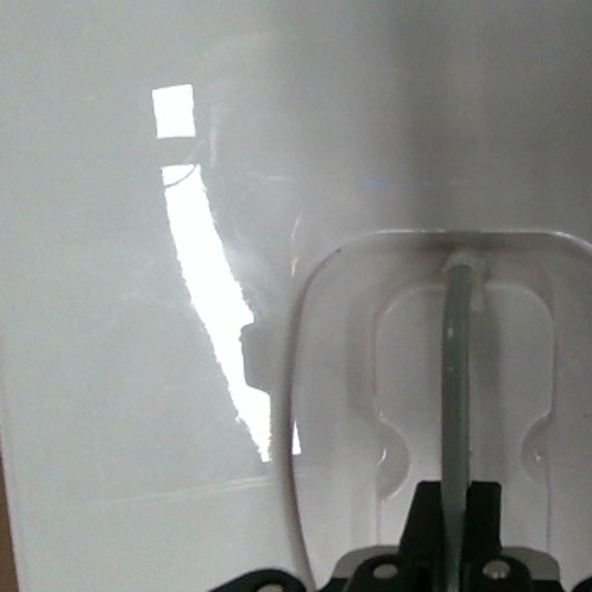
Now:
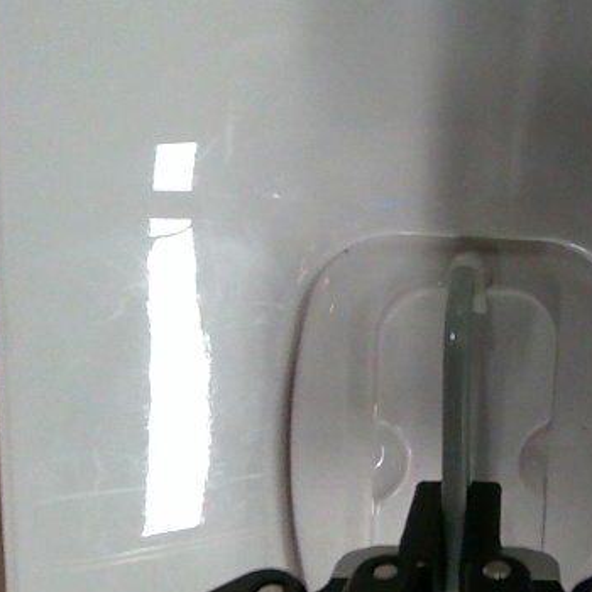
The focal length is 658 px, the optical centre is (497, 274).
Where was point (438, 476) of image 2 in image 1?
moved
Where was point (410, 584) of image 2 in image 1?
on the gripper
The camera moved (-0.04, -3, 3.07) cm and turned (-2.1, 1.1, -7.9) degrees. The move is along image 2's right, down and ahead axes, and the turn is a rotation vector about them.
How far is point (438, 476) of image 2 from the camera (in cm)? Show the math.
In image 1: it moved, so can't triangulate
Depth by eye: about 19.7 cm
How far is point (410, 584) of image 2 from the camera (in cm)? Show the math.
In image 1: it moves with the camera, so can't triangulate
Depth by eye: about 11.5 cm
